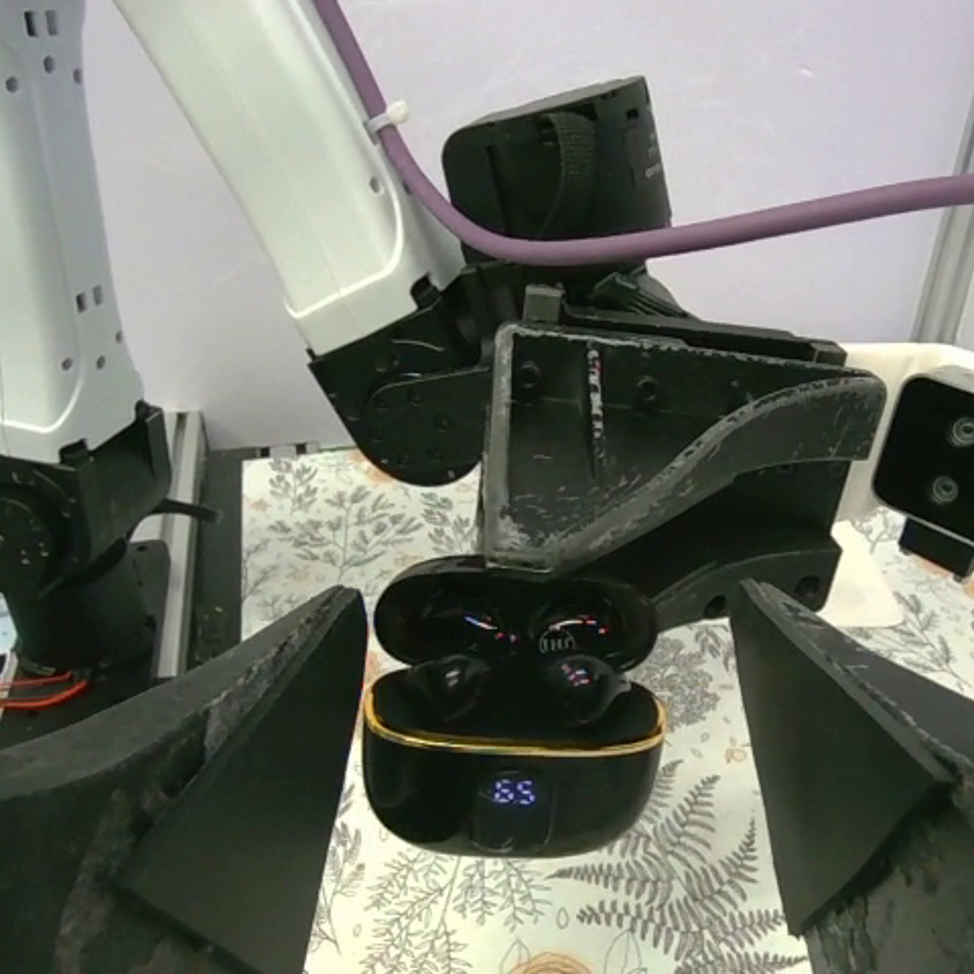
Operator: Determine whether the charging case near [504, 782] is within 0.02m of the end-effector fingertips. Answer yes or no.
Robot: No
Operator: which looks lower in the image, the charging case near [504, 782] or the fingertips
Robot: The charging case near [504, 782]
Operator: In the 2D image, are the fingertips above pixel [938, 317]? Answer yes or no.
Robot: No
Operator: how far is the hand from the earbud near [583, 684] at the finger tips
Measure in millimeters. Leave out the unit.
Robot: 16
